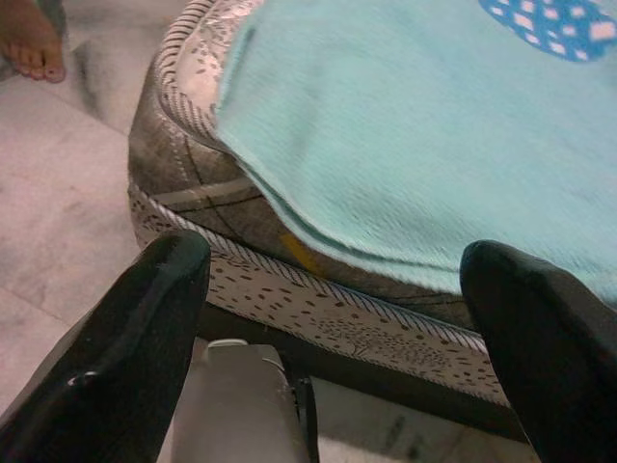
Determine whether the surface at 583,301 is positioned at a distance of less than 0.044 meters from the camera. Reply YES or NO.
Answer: NO.
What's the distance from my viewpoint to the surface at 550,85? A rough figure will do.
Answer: Roughly 0.24 meters.
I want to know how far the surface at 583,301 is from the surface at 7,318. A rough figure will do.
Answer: Roughly 0.61 meters.
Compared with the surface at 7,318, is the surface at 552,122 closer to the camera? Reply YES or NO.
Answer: YES.
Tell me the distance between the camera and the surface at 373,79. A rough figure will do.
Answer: Roughly 0.20 meters.
